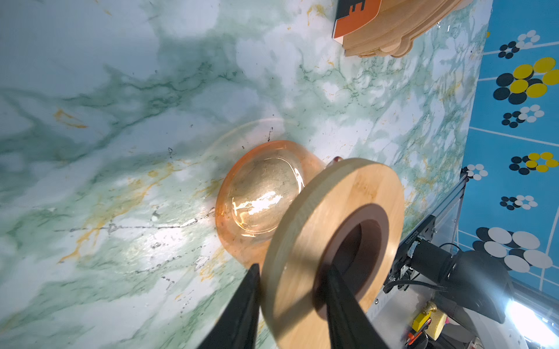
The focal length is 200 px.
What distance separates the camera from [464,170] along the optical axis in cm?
57.3

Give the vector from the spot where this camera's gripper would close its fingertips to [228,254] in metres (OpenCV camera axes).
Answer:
(-0.055, 0.026, 0.079)

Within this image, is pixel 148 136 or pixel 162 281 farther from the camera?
pixel 162 281

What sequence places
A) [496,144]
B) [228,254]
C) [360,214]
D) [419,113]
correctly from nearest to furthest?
1. [360,214]
2. [228,254]
3. [419,113]
4. [496,144]

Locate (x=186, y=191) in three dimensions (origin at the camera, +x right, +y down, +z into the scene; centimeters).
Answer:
(-7.6, 2.0, 14.0)

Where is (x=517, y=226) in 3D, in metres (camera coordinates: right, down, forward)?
(0.599, 0.164, 0.519)

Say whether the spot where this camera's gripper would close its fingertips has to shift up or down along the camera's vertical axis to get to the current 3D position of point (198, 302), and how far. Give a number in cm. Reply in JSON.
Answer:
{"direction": "down", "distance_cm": 6.2}

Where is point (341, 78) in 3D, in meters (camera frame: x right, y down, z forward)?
(0.052, -0.080, 0.203)

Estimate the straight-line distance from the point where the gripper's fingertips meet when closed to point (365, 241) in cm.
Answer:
5.1

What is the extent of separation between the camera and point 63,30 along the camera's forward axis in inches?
3.66

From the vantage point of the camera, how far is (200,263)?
0.524 ft

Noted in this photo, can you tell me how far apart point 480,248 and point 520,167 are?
0.873 feet

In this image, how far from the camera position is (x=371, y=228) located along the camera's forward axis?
0.110 meters

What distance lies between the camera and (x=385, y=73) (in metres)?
0.244

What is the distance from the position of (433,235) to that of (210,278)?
1.718 ft

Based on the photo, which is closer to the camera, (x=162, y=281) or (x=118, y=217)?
(x=118, y=217)

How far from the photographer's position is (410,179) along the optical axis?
1.173ft

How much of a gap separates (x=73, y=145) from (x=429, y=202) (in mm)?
555

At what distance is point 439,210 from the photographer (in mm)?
490

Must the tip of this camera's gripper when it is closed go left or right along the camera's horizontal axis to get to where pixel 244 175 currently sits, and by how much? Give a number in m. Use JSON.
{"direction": "left", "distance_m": 0.038}

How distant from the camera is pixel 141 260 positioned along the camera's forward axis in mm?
134

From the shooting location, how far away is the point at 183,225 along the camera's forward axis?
0.145 meters

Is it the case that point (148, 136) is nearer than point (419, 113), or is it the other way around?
point (148, 136)

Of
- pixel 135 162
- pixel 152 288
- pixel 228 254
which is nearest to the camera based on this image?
pixel 135 162

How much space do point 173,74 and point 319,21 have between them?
12.8 centimetres

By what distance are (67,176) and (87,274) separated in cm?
5.9

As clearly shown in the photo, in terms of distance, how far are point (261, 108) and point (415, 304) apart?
2.232 feet
